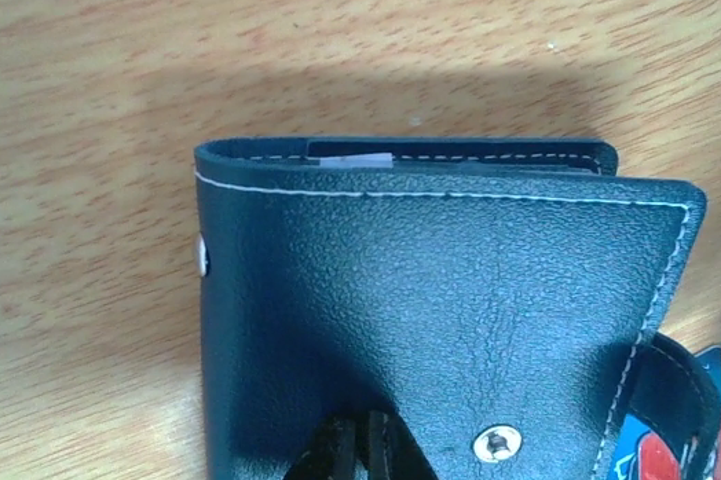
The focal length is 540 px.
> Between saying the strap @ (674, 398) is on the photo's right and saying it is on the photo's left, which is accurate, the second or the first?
the first
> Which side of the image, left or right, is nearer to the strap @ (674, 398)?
right
